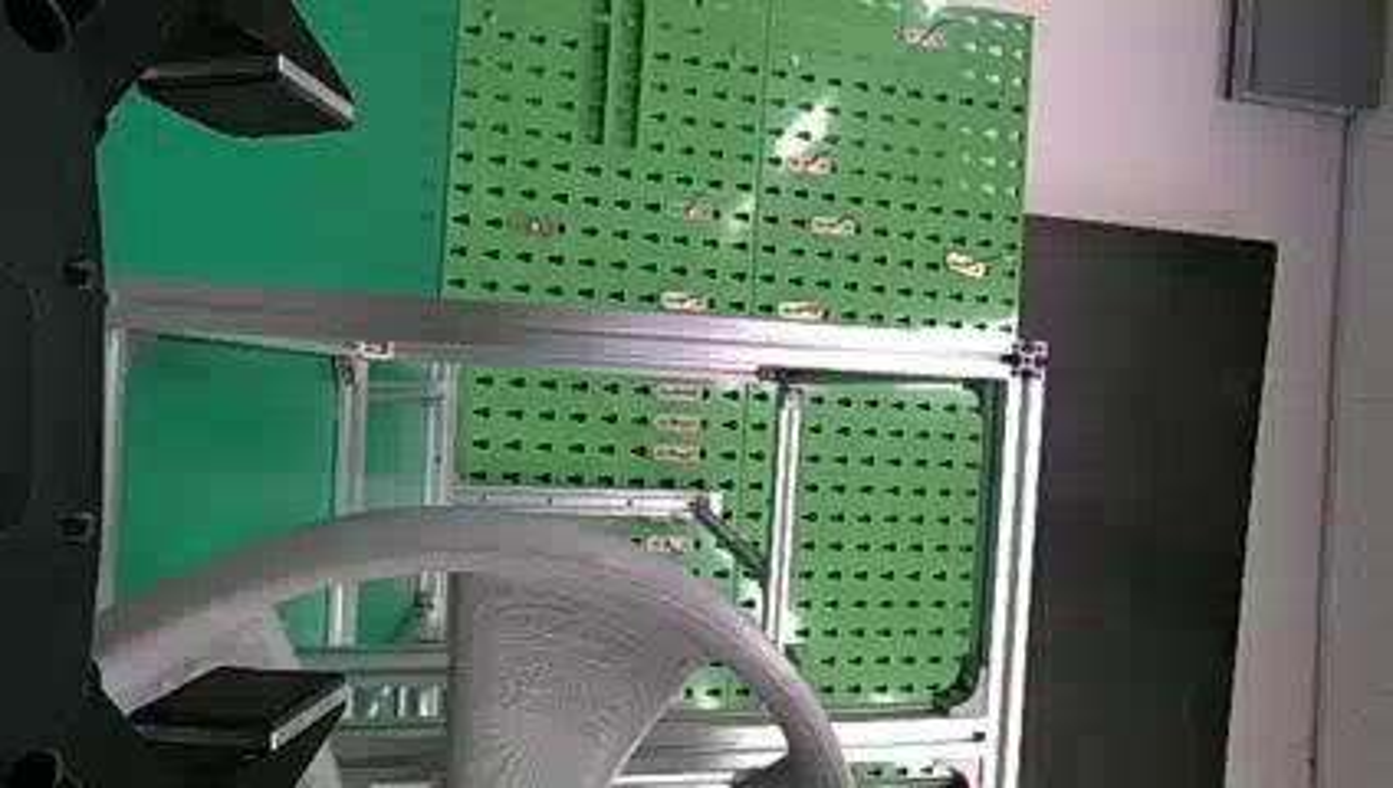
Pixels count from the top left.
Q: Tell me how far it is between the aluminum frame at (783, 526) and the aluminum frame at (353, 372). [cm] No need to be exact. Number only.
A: 44
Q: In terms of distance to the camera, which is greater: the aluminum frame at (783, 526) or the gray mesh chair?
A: aluminum frame
